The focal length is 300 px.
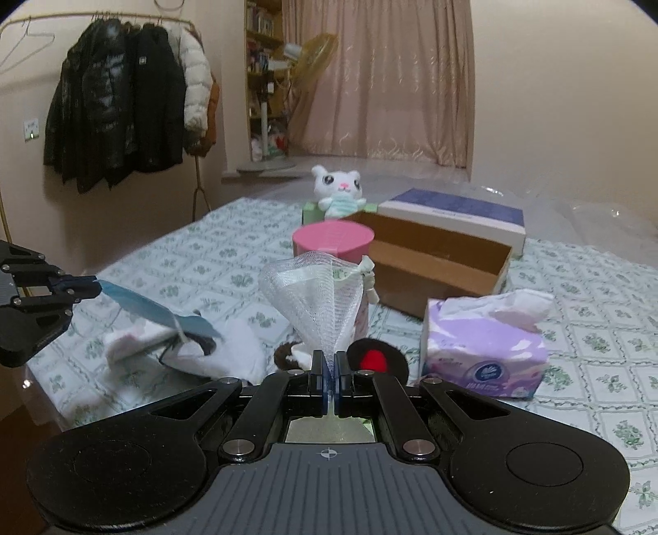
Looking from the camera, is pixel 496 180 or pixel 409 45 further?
pixel 409 45

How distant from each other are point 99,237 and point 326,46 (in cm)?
164.6

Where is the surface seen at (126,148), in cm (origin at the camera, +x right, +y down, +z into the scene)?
(-70.9, -47.8, 83.3)

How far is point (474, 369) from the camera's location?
0.27m

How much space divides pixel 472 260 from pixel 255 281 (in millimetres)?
404

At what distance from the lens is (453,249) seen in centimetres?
56.0

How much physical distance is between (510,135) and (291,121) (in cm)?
171.2

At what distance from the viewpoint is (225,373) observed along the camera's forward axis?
30.1cm

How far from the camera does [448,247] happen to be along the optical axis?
56.5 cm

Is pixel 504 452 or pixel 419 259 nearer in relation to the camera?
pixel 504 452

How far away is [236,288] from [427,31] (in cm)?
222.5

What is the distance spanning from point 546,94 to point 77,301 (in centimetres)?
171.3

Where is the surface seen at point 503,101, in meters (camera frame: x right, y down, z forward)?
(0.817, -0.855, 1.070)

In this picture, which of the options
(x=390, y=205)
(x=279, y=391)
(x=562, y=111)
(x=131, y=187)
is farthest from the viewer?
(x=131, y=187)

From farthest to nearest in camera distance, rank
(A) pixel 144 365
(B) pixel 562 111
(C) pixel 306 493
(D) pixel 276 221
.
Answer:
(B) pixel 562 111, (D) pixel 276 221, (A) pixel 144 365, (C) pixel 306 493

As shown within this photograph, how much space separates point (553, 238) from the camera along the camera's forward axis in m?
0.69

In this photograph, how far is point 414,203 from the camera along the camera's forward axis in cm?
74.1

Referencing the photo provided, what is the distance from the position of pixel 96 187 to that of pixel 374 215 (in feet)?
4.22

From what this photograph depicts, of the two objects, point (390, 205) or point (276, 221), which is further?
point (276, 221)

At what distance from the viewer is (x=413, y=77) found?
1.77 meters

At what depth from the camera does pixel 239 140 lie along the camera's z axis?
184.8 cm

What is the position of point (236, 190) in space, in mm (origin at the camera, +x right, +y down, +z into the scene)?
(-591, -604, 1846)

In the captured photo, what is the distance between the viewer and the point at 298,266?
0.16 metres
